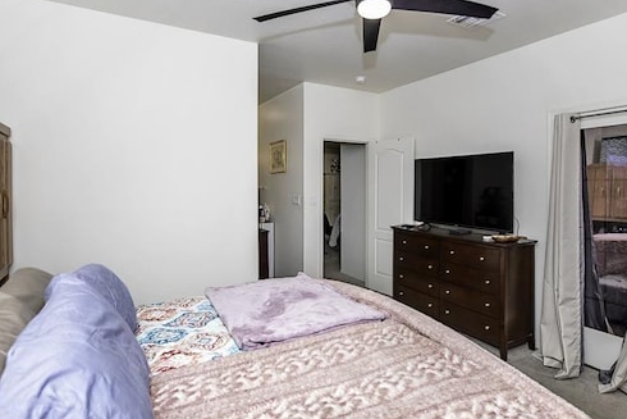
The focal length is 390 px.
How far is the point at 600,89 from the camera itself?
270cm

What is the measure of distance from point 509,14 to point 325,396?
2.79 metres

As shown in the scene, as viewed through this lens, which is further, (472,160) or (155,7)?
(472,160)

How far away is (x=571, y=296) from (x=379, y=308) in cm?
181

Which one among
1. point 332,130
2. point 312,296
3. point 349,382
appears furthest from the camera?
point 332,130

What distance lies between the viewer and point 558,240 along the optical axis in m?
2.89

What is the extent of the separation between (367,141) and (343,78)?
3.18 ft

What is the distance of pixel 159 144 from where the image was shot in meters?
3.10

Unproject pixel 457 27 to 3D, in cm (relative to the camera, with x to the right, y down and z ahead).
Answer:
(113, -142, 289)

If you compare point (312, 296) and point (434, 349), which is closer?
point (434, 349)

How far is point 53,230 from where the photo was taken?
285cm

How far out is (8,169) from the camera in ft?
8.70

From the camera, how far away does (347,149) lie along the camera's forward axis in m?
5.61

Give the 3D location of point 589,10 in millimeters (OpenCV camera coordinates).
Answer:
(1933, -1388, 2518)

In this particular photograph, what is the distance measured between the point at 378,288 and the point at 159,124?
3240 mm

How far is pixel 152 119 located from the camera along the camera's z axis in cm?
307

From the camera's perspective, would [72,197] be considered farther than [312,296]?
Yes

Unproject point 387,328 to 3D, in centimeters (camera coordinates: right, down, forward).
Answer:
(33, 52, 173)

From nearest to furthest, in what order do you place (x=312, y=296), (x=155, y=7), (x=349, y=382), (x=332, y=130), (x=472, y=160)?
(x=349, y=382)
(x=312, y=296)
(x=155, y=7)
(x=472, y=160)
(x=332, y=130)

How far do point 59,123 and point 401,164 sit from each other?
332 centimetres

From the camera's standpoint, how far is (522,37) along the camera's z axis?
9.92ft

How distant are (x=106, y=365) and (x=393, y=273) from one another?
3.47 metres

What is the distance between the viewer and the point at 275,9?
267cm
